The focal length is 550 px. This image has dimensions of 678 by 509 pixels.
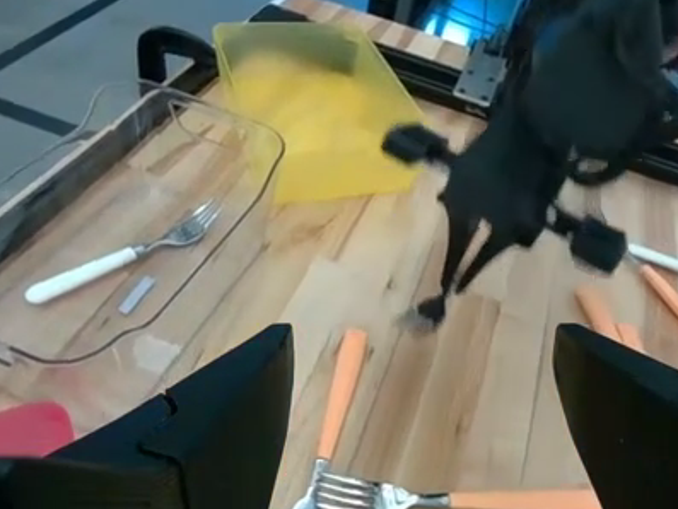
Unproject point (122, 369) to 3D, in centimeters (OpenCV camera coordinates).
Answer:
(-15.9, 8.5, 41.6)

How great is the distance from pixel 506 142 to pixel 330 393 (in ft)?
0.74

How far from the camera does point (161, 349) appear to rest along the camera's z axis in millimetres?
432

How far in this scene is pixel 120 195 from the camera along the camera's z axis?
0.54 m

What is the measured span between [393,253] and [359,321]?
90mm

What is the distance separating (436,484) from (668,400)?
0.35 meters

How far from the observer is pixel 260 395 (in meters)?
0.08

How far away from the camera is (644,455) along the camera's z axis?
7.5cm

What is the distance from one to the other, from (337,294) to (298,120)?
10.10 inches

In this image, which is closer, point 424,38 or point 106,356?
point 106,356

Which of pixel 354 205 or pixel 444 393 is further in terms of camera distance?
pixel 354 205

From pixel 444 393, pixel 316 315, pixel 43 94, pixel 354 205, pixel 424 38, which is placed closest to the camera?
pixel 444 393

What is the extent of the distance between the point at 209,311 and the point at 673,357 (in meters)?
0.42

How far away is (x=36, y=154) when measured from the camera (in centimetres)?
176.8

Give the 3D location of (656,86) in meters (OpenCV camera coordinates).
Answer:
(0.155, -0.082, 0.259)

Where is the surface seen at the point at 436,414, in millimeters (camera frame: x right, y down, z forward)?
(75, 123, 422)

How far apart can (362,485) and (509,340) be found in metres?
0.19

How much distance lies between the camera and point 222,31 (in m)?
0.65

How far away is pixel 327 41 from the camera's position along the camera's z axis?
725mm

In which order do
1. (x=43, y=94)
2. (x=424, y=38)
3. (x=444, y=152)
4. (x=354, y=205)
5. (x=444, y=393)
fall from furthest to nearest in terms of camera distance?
(x=43, y=94) > (x=424, y=38) > (x=354, y=205) > (x=444, y=393) > (x=444, y=152)

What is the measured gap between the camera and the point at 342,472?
15.13 inches

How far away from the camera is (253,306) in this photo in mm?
471

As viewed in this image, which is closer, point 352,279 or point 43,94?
point 352,279
